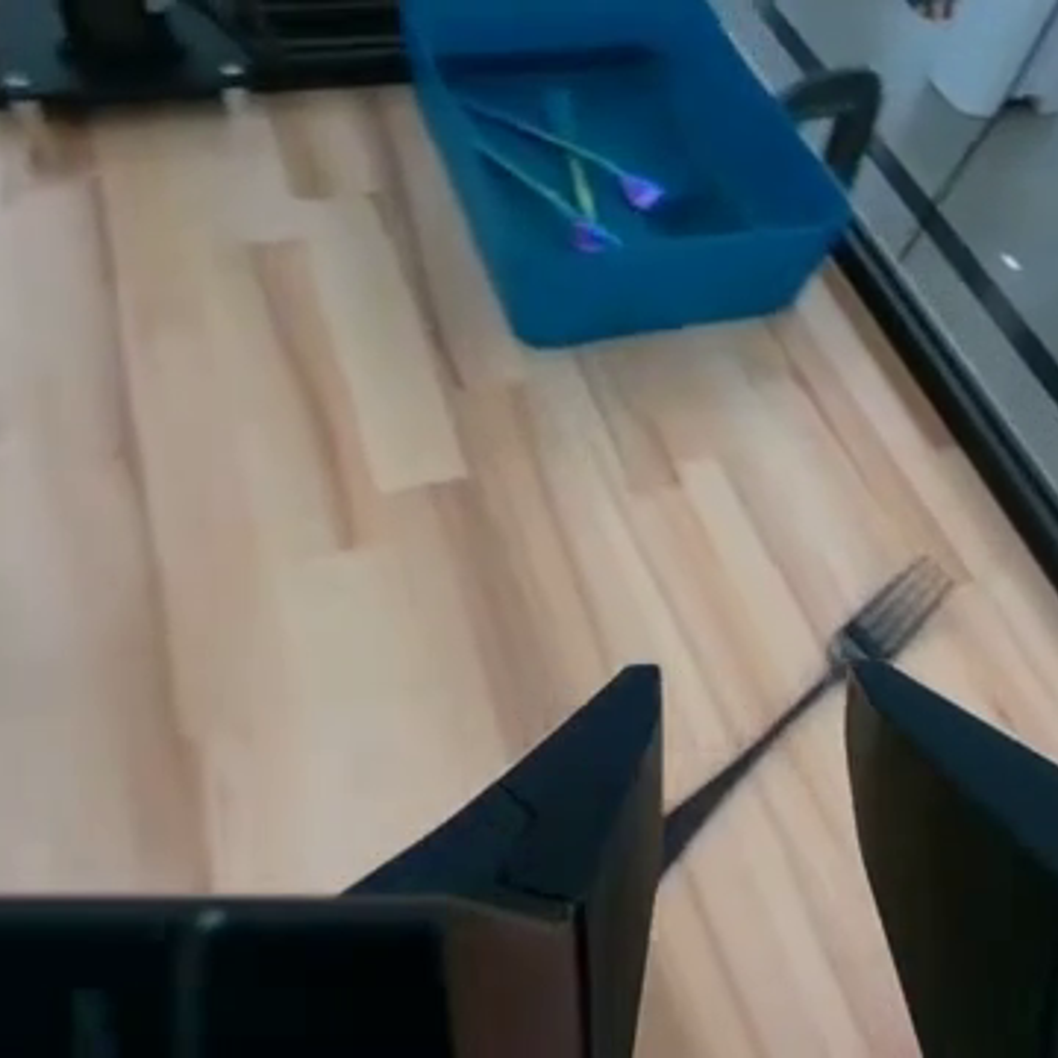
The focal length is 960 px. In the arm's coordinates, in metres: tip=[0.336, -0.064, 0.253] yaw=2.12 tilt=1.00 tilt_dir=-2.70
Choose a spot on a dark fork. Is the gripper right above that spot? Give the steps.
Dark fork: at (818, 689)
Spot straight below the gripper: (578, 1051)
Error right in the image ~ 0.094 m
Error up in the image ~ 0.140 m
Image right, in the arm's axes = (cos(yaw), sin(yaw)) = (cos(2.12), sin(2.12)) = (-0.522, 0.853)
Image up, in the arm's axes = (-sin(yaw), cos(yaw)) = (-0.853, -0.522)
Move = error right * image right + error up * image up = 0.094 * (-0.522, 0.853) + 0.140 * (-0.853, -0.522) = (-0.168, 0.007) m
New position = tip + move = (0.336, -0.064) + (-0.168, 0.007) = (0.168, -0.057) m
Distance to move = sqrt((-0.168)**2 + 0.007**2) = 0.168 m
Lined up (within 0.02 m)? 0.168 >= 0.02, so no
